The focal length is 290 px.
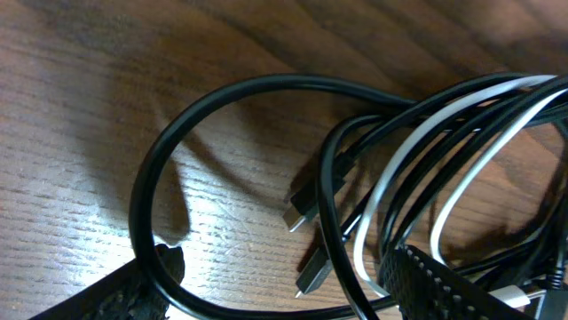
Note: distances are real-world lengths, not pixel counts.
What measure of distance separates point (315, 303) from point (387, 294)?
3.3cm

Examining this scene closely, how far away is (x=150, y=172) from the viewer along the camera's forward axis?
0.080 metres

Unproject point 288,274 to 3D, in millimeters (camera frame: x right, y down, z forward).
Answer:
(1, 48, 121)

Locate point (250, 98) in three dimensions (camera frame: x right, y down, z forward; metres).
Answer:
(-0.011, -0.019, 0.089)

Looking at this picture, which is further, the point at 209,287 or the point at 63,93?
the point at 209,287

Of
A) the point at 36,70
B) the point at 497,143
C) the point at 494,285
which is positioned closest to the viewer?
the point at 36,70

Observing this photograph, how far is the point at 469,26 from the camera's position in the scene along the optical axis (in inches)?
3.78

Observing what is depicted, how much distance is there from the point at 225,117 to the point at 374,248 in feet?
0.281

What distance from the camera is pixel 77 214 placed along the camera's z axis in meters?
0.090

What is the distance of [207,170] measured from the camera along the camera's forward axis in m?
0.095

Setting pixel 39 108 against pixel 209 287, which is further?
pixel 209 287

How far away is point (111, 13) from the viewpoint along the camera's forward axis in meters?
0.072

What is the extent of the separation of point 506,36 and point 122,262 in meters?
0.157

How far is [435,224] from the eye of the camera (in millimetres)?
127

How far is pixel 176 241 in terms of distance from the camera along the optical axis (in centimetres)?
10.2

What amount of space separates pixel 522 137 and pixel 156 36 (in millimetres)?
144

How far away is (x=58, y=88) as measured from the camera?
0.076 metres
